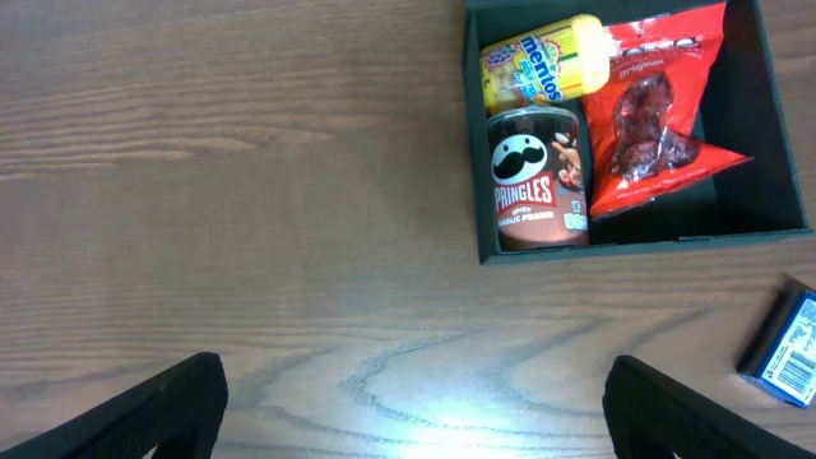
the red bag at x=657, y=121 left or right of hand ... right
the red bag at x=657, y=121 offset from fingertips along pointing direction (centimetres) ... 23.8
